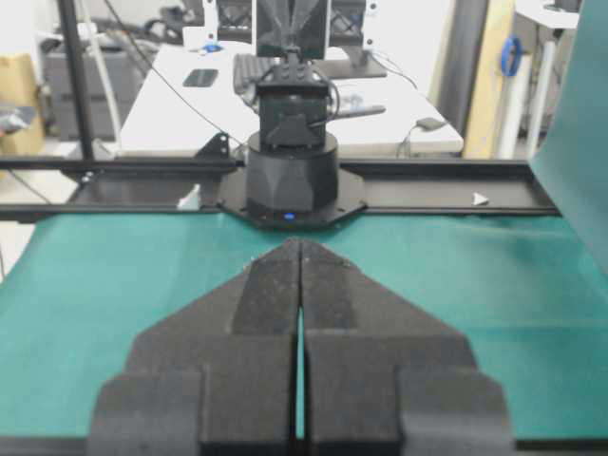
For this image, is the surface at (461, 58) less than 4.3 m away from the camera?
Yes.

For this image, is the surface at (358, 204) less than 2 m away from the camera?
Yes.

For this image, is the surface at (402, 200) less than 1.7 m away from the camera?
Yes.

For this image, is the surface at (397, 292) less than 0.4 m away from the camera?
No.

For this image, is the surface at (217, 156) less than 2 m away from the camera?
Yes.

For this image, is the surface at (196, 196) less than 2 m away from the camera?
Yes.

